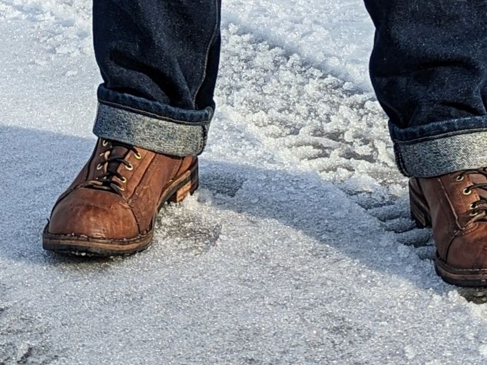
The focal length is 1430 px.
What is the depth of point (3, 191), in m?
1.626
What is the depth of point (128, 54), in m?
1.481
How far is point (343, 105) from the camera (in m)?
1.894
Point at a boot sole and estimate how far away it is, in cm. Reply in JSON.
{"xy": [120, 245], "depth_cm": 144.7}
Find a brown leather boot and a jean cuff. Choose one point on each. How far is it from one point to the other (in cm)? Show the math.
Brown leather boot: pixel (118, 200), depth: about 146.6 cm
Jean cuff: pixel (150, 124), depth: about 149.4 cm
Gap in the image plane: about 8.4 cm
Depth gap = 149.4 - 146.6 = 2.8 cm
Straight-line distance = sqrt(gap in the image plane^2 + depth gap^2) = sqrt(8.4^2 + 2.8^2) = 8.9 cm
